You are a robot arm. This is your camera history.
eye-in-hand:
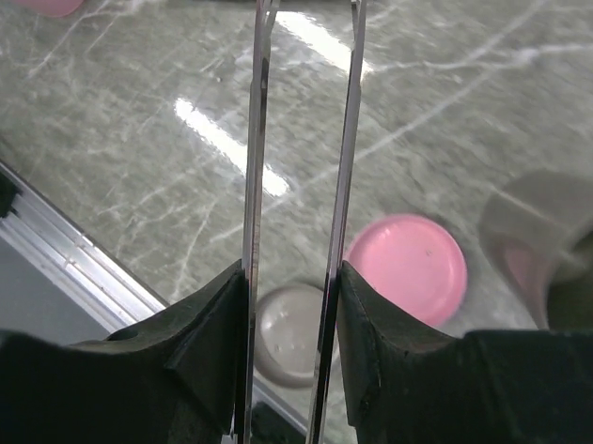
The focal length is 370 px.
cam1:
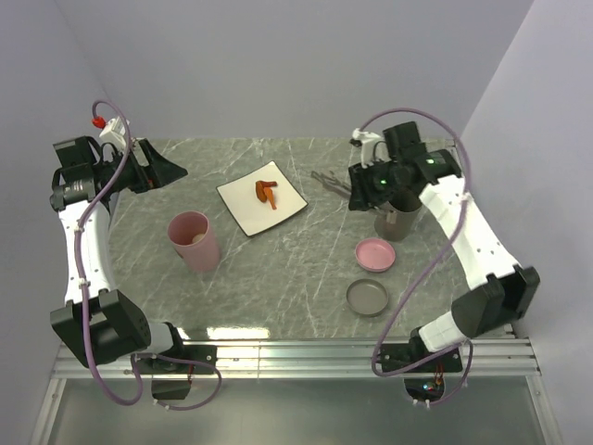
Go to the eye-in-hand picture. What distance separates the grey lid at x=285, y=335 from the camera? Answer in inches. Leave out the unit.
16.6
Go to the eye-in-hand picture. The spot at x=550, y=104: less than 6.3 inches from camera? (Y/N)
N.
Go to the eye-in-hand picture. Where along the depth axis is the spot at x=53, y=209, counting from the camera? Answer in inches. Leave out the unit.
18.7
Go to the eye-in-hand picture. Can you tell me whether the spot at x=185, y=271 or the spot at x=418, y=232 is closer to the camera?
spot at x=418, y=232
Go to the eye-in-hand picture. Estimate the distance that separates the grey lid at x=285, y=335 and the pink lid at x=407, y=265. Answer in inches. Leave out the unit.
6.3
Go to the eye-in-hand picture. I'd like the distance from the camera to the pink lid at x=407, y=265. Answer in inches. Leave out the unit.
14.3
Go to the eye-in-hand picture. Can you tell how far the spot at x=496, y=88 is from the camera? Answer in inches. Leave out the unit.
12.5
